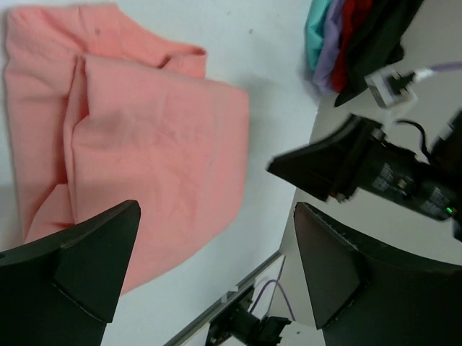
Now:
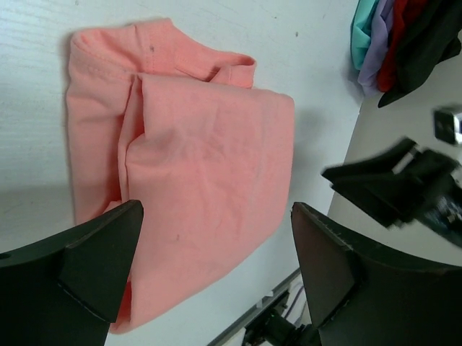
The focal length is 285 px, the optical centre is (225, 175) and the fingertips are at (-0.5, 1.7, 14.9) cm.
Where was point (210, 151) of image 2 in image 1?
[161, 137]
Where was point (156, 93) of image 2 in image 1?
[100, 74]
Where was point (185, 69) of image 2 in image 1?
[135, 55]
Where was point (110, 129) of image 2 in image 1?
[55, 110]
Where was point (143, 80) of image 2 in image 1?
[87, 61]
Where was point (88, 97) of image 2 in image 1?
[29, 76]
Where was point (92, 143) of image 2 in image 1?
[35, 123]
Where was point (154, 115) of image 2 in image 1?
[99, 96]
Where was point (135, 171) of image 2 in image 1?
[82, 154]
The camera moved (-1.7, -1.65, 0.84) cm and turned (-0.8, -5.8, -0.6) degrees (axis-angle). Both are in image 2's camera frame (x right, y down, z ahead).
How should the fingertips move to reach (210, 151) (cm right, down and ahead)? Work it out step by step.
In image 1: (161, 137)
Lens distortion: small
With the camera's turn undone = (161, 137) rotated by (0.8, 5.8, 0.6) degrees = (191, 133)
Disparity in x = 191 - 210 = -19 px
Pixels from centre = 191 - 225 = -34 px
Depth = (focal length * move right - pixels from centre * move ahead) / disparity = (285 * (-1.7) - (-34) * 0.84) / (-19) = (-484.5 - (-28.56)) / (-19) = -455.94 / (-19) = 24.0 cm
Right of the camera = (x - centre x) * depth / focal length = (210 - 225) * 24.0 / 285 = -1.3 cm
Down from the camera = (y - centre y) * depth / focal length = (151 - 175) * 24.0 / 285 = -2.0 cm
From the fingertips = (right, down, depth) - fingertips = (-1.3, -2.0, 24.0) - (-0.5, 1.7, 14.9) = (-0.8, -3.7, 9.1) cm
If I closed now, would that point be between the fingertips? no
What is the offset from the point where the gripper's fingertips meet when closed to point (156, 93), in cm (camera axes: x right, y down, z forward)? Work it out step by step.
In image 1: (100, 74)
Lens distortion: small
With the camera's turn undone = (100, 74) rotated by (0.8, 5.8, 0.6) degrees = (134, 72)
Disparity in x = 134 - 156 = -22 px
Pixels from centre = 134 - 225 = -91 px
Depth = (focal length * move right - pixels from centre * move ahead) / disparity = (285 * (-1.7) - (-91) * 0.84) / (-22) = (-484.5 - (-76.44)) / (-22) = -408.06 / (-22) = 18.5 cm
Right of the camera = (x - centre x) * depth / focal length = (156 - 225) * 18.5 / 285 = -4.5 cm
Down from the camera = (y - centre y) * depth / focal length = (93 - 175) * 18.5 / 285 = -5.3 cm
From the fingertips = (right, down, depth) - fingertips = (-4.5, -5.3, 18.5) - (-0.5, 1.7, 14.9) = (-4.0, -7.0, 3.6) cm
If I closed now, would that point be between the fingertips? no
